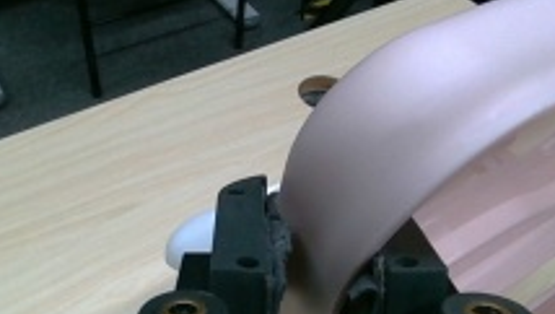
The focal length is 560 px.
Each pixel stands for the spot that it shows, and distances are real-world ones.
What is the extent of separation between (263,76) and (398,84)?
45.3 centimetres

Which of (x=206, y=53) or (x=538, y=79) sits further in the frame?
(x=206, y=53)

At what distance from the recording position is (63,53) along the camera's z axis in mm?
1535

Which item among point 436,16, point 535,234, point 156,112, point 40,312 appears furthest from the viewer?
point 436,16

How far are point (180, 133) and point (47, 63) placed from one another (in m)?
1.179

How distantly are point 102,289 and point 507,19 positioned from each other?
326 mm

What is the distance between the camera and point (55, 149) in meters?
0.442

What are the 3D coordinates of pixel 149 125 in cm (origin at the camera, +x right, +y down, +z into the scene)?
(-10.8, -2.6, 47.2)

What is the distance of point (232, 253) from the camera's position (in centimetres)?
8.2

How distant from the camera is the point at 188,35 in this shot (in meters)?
1.651

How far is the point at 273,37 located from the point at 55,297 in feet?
4.585

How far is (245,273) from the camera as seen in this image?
7.7 cm

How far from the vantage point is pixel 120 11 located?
5.568ft

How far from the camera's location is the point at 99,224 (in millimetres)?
396

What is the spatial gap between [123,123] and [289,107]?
0.473 ft

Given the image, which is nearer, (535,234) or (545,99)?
(545,99)

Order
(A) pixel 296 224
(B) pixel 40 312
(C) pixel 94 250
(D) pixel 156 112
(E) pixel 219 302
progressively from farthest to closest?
(D) pixel 156 112 → (C) pixel 94 250 → (B) pixel 40 312 → (A) pixel 296 224 → (E) pixel 219 302

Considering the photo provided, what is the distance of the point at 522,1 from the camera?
9.5 centimetres

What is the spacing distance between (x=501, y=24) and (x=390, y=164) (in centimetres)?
3.1

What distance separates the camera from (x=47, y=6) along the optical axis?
1.673m

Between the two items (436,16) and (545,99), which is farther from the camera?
(436,16)

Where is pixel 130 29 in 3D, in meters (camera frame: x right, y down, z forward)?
(-0.426, -0.365, 1.641)

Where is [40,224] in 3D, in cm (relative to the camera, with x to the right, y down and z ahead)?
(-16.9, 4.8, 39.1)
